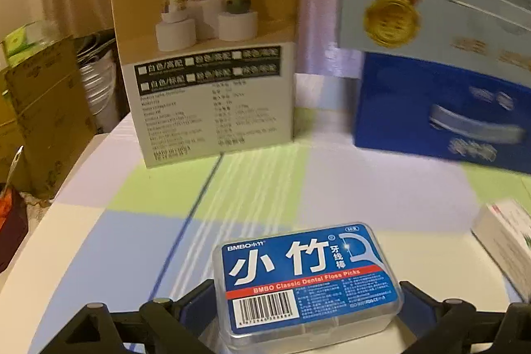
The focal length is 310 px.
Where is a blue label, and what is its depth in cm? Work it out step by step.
Location: (302, 277)
Edge pixels: (226, 290), (384, 265)
Apparent size = √((384 − 226)² + (290 − 265)²) = 160 px
Actual size ≈ 7.2 cm
Distance from the camera = focal length × actual size / apparent size = 310 × 7.2 / 160 = 13.9 cm
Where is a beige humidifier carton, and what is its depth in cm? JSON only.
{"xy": [204, 21], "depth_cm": 17.3}
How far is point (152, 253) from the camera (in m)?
0.178
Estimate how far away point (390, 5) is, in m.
0.180
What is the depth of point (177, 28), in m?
0.169
